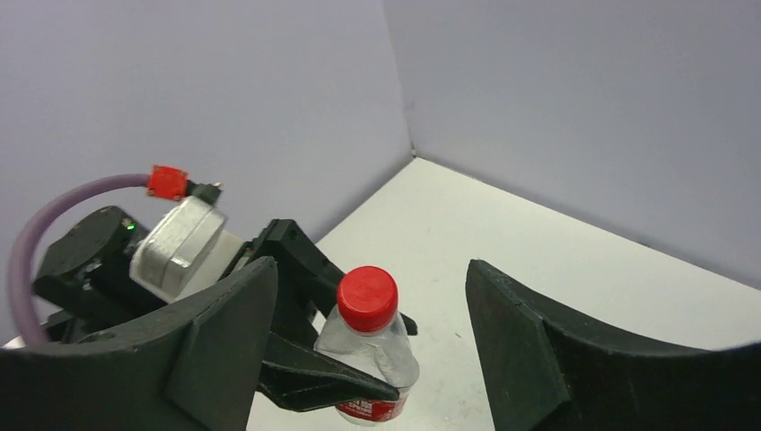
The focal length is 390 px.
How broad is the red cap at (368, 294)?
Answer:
The width of the red cap at (368, 294) is 3.1 centimeters.
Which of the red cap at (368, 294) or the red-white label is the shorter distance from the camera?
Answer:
Between the red-white label and the red cap at (368, 294), the nearer to the camera turns out to be the red cap.
